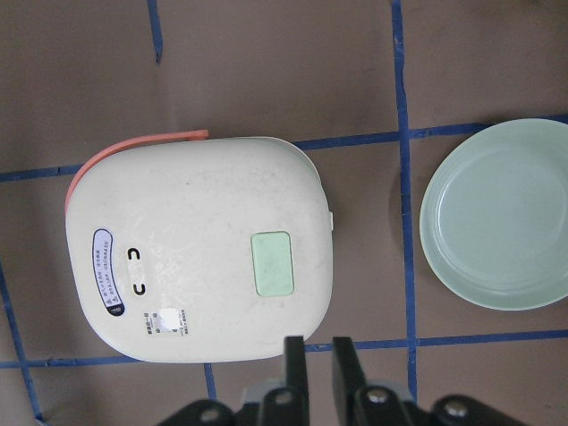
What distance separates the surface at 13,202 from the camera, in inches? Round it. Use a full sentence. The distance between the camera and the surface at 13,202 comes out to 19 inches.
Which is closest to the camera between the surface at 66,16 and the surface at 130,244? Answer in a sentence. Of the surface at 66,16 and the surface at 130,244, the shallower in depth is the surface at 130,244.
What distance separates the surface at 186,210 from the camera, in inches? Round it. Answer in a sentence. The camera sees the surface at 186,210 at a depth of 11 inches.
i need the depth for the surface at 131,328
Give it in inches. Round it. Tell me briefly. The depth of the surface at 131,328 is 12 inches.
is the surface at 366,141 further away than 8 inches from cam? yes
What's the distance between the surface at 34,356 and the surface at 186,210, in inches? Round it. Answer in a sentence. Taking depth into account, the surface at 34,356 and the surface at 186,210 are 16 inches apart.
